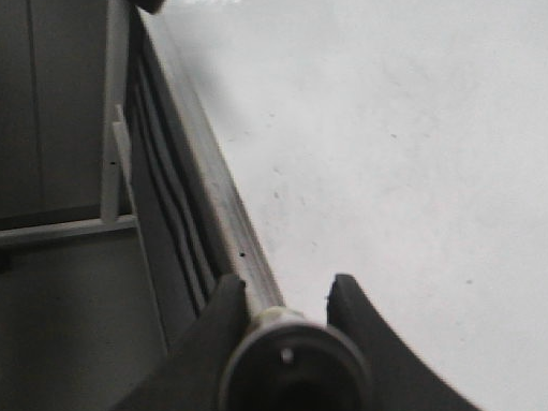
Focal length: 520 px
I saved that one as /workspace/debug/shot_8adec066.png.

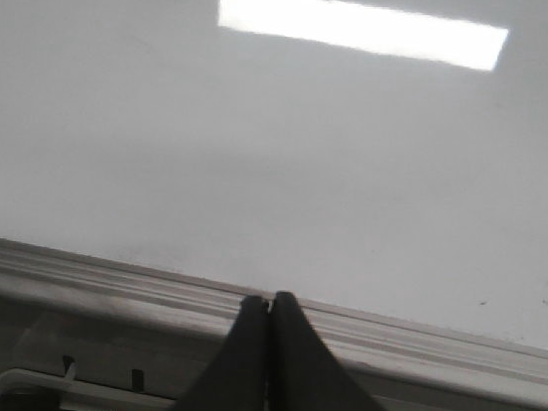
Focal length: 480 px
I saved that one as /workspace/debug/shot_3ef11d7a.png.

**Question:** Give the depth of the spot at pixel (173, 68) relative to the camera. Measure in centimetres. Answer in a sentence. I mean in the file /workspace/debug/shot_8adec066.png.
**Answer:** The spot at pixel (173, 68) lies at roughly 40.6 centimetres from the camera.

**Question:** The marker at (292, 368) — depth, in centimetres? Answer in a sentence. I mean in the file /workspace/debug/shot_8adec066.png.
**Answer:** Measured from the camera, the marker at (292, 368) is 8.5 centimetres away.

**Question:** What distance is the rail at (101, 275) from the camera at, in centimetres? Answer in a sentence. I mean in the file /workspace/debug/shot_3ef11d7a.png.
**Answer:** The distance from the camera to the rail at (101, 275) is 17.9 centimetres.

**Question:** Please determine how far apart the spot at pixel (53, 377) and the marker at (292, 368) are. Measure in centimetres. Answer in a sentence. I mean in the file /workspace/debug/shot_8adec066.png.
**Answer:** Measured in 3D, the distance from the spot at pixel (53, 377) to the marker at (292, 368) is 110.2 centimetres.

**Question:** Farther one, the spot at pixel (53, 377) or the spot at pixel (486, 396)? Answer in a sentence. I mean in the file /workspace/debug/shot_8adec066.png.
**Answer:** Of the two, the spot at pixel (53, 377) and the spot at pixel (486, 396), the farther is the spot at pixel (53, 377).

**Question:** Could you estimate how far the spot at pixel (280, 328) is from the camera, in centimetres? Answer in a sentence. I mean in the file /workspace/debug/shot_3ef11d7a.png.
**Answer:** The spot at pixel (280, 328) has a depth from the camera of 9.6 centimetres.

